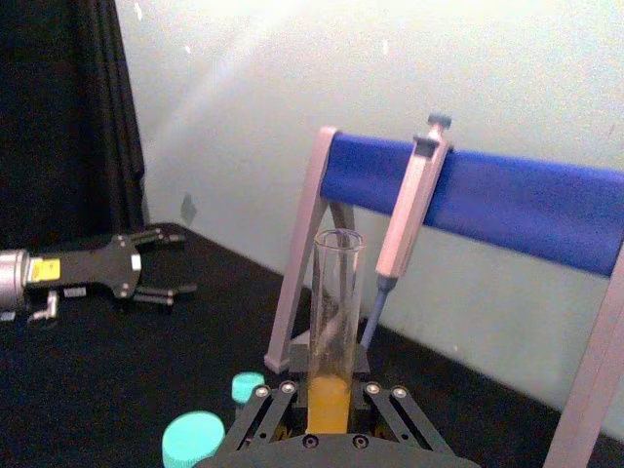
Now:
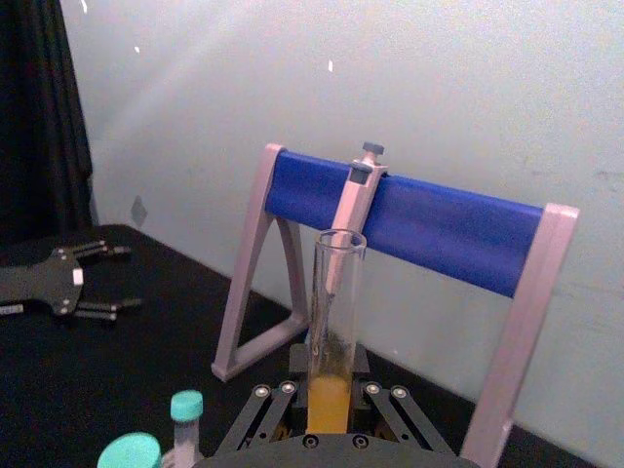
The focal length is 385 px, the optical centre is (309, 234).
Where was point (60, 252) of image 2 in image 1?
[119, 238]
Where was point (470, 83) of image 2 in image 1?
[543, 50]
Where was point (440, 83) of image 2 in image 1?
[508, 53]
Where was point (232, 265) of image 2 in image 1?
[281, 259]
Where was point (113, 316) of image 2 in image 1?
[170, 301]
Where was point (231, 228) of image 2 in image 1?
[281, 222]
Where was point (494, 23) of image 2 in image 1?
out of view
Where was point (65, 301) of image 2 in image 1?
[125, 285]
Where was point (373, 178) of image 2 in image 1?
[440, 153]
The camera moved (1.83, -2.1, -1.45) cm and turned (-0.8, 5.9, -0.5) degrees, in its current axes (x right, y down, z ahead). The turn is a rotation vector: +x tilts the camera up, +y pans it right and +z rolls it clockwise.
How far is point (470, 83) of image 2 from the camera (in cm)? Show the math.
Match in image 1: (543, 50)
Lens distortion: small
Without the rotation = (543, 50) rotated by (0.8, -5.9, 0.5) degrees = (495, 55)
Parallax in y = 55 - 83 = -28 px
Pixels from centre = 55 - 234 = -179 px
Depth = (focal length · move down - pixels from centre · move ahead) / parallax = (385 · (-2.1) - (-179) · (-1.45)) / (-28) = (-808.5 - 259.55) / (-28) = -1068.05 / (-28) = 38.1 cm
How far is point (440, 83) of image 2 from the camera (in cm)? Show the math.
Match in image 1: (508, 53)
Lens distortion: small
Without the rotation = (508, 53) rotated by (0.8, -5.9, 0.5) degrees = (463, 56)
Parallax in y = 56 - 83 = -27 px
Pixels from centre = 56 - 234 = -178 px
Depth = (focal length · move down - pixels from centre · move ahead) / parallax = (385 · (-2.1) - (-178) · (-1.45)) / (-27) = (-808.5 - 258.1) / (-27) = -1066.6 / (-27) = 39.5 cm
